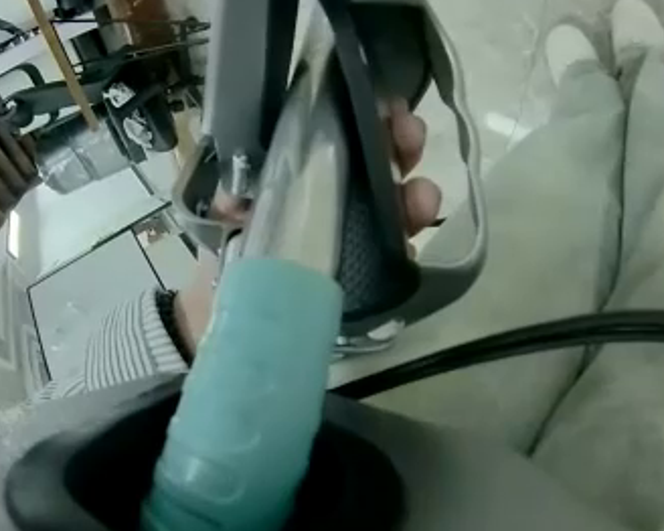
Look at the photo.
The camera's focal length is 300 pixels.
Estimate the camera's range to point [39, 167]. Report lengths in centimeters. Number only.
186.4
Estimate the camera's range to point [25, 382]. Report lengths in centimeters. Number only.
200.0
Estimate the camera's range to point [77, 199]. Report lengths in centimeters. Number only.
314.9
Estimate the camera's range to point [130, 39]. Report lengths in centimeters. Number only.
122.5
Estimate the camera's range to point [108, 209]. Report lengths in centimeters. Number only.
328.6
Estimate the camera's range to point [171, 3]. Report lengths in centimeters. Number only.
120.1
